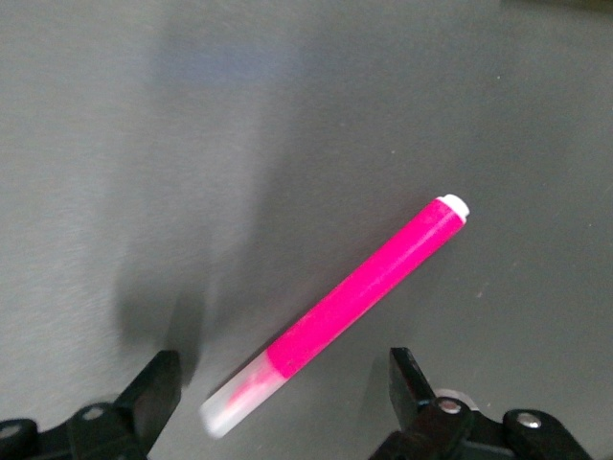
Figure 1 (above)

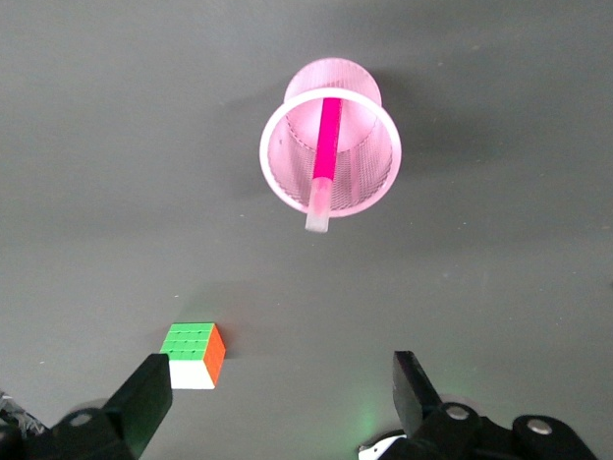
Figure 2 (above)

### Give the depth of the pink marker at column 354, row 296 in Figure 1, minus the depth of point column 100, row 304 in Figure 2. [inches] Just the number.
-13.7

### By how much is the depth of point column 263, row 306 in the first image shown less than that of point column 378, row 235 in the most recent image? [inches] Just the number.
9.7

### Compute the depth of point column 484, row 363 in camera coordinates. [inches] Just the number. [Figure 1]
6.9

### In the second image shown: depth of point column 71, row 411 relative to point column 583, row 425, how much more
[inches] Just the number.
3.6

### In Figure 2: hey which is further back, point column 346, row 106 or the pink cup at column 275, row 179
point column 346, row 106

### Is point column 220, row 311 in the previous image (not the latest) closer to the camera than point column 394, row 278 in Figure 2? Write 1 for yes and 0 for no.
1

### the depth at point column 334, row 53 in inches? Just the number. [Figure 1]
5.2

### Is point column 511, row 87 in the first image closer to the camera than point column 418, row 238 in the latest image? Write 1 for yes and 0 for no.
1

